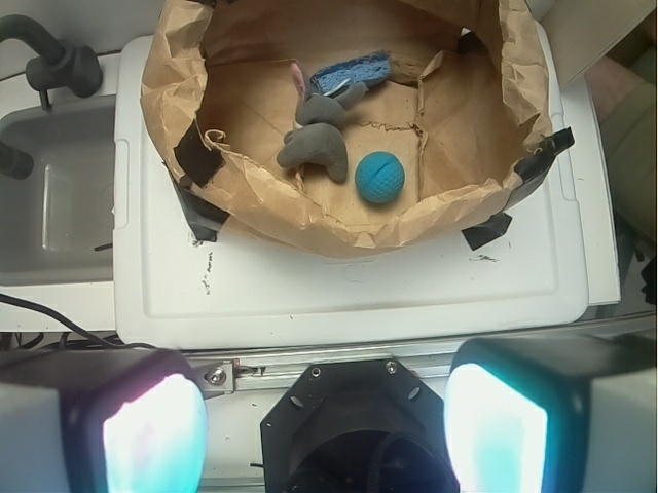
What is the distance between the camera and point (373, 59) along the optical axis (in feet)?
0.916

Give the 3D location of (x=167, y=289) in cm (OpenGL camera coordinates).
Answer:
(-12.6, -3.2, -29.0)

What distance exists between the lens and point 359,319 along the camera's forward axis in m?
0.284

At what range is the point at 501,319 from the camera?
0.924 feet

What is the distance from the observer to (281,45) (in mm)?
294

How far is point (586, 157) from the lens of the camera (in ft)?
0.961

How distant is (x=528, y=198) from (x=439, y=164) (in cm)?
8.8

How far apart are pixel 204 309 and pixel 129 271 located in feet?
0.245

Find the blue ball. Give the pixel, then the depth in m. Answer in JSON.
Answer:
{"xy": [378, 177], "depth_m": 0.264}

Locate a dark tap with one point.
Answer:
[58, 61]

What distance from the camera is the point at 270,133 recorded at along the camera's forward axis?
30.0 centimetres

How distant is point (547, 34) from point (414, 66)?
15.0 cm

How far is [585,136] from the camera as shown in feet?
0.965

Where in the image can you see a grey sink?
(51, 205)

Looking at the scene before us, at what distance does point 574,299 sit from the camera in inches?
11.11

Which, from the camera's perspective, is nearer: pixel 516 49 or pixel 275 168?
pixel 516 49

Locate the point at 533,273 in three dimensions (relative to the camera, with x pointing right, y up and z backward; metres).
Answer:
(0.191, -0.019, -0.286)

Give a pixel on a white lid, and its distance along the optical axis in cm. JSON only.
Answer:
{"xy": [339, 292], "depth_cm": 28.7}

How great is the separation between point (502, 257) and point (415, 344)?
0.106 m

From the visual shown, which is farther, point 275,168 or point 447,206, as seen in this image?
point 275,168
